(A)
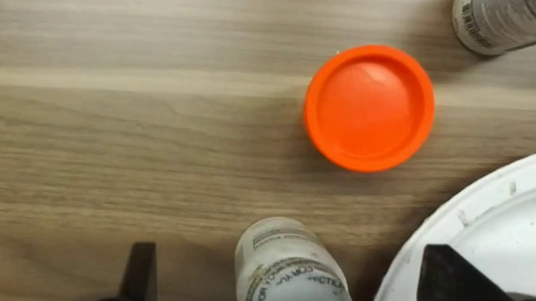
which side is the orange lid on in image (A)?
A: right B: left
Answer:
A: right
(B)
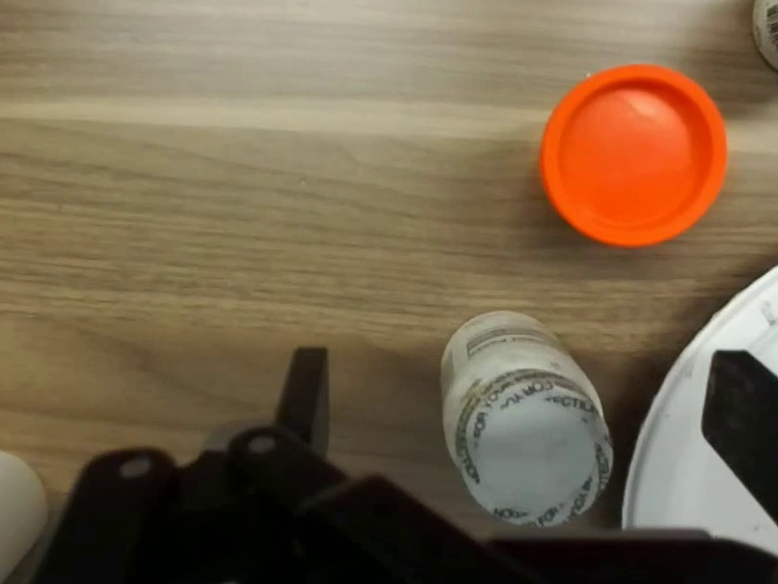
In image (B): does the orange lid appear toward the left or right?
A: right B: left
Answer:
A: right
